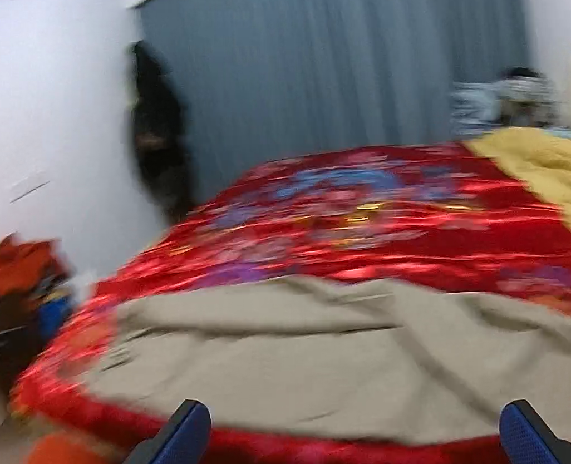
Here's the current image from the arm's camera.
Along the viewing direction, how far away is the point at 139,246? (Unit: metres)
2.628 metres

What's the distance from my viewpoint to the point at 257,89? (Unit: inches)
106.6 inches

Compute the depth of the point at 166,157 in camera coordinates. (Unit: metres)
2.717 metres

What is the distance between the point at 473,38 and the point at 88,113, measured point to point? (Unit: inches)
115.4 inches

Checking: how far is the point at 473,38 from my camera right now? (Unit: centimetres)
212.3 centimetres

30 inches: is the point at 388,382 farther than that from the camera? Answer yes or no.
No

